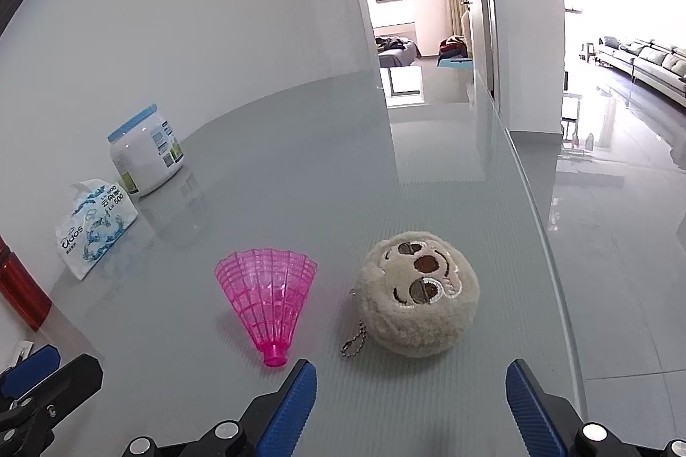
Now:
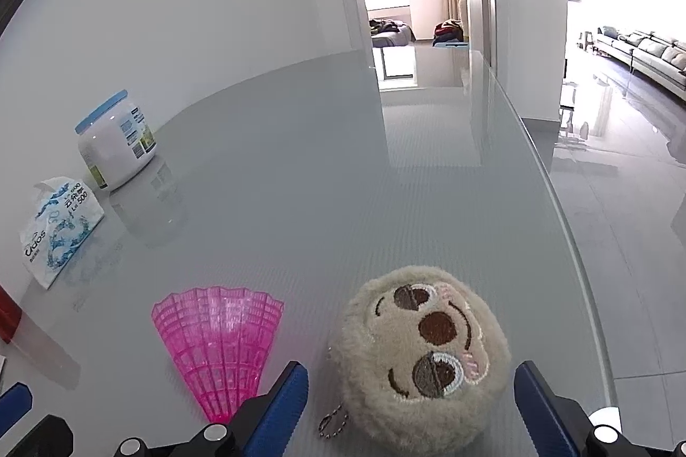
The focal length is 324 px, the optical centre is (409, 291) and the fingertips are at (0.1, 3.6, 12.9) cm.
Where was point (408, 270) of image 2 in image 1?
[408, 234]
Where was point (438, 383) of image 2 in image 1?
[426, 296]
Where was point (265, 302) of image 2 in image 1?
[304, 262]
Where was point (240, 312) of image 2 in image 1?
[286, 267]
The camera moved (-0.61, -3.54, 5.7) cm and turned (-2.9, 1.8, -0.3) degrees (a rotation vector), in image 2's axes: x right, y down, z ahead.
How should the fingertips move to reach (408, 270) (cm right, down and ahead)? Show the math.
Same point in image 1: (408, 234)
Lens distortion: small
Without the rotation = (408, 234) rotated by (2.9, -1.8, 0.3) degrees = (398, 217)
Shift in y = 217 - 270 = -53 px
Pixels from centre = 217 - 291 = -74 px
Depth = (focal length × move down - pixels from centre × move ahead) / shift = (324 × (-3.54) - (-74) × 5.7) / (-53) = (-1146.96 - (-421.8)) / (-53) = -725.16 / (-53) = 13.7 cm
Right of the camera = (x - centre x) × depth / focal length = (408 - 409) × 13.7 / 324 = 0.0 cm
Down from the camera = (y - centre y) × depth / focal length = (270 - 291) × 13.7 / 324 = -0.9 cm
From the fingertips = (right, down, depth) - fingertips = (0.0, -0.9, 13.7) - (0.1, 3.6, 12.9) = (-0.1, -4.5, 0.8) cm
Would the fingertips close on that exact spot? no
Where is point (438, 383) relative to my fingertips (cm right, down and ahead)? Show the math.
Same point in image 1: (426, 296)
Lens distortion: small
Without the rotation = (426, 296) rotated by (2.9, -1.8, 0.3) degrees = (416, 280)
Shift in y = 280 - 383 = -103 px
Pixels from centre = 280 - 291 = -11 px
Depth = (focal length × move down - pixels from centre × move ahead) / shift = (324 × (-3.54) - (-11) × 5.7) / (-103) = (-1146.96 - (-62.7)) / (-103) = -1084.26 / (-103) = 10.5 cm
Right of the camera = (x - centre x) × depth / focal length = (438 - 409) × 10.5 / 324 = 0.9 cm
Down from the camera = (y - centre y) × depth / focal length = (383 - 291) × 10.5 / 324 = 3.0 cm
From the fingertips = (right, down, depth) - fingertips = (0.9, 3.0, 10.5) - (0.1, 3.6, 12.9) = (0.8, -0.6, -2.4) cm
Would the fingertips close on that exact spot? maybe
